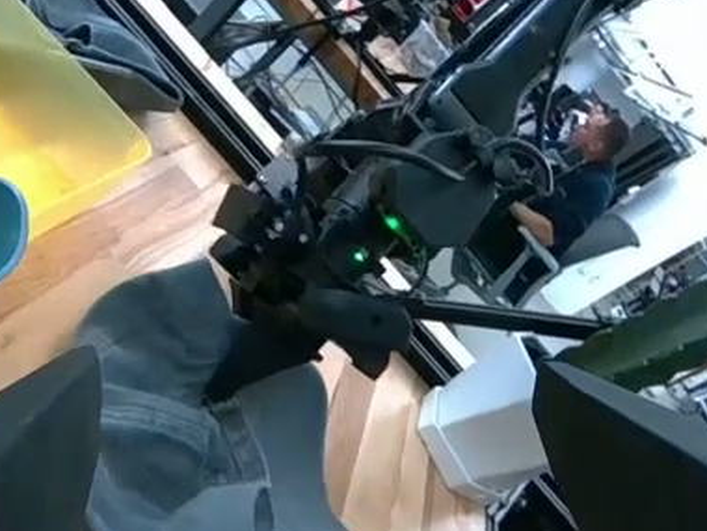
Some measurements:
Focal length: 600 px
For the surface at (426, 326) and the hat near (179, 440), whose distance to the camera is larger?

The surface at (426, 326)

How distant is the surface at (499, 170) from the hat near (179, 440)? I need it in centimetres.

24.9 cm

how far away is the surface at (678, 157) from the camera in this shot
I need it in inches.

186.7 in

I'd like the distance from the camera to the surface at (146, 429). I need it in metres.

0.335 m

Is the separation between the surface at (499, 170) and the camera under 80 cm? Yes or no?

Yes

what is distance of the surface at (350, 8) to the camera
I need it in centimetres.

174.3 cm

